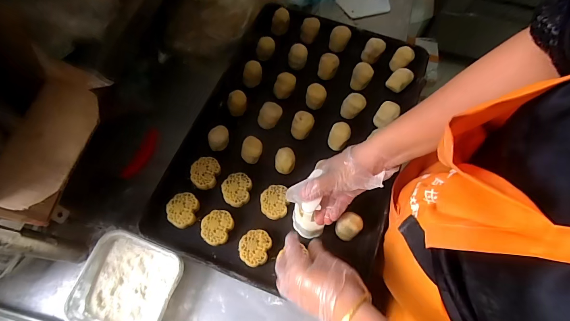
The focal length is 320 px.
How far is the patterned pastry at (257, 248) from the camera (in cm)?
55.3
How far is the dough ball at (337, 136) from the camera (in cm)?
63.0
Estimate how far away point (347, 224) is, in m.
0.527
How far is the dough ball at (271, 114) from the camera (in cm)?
64.3
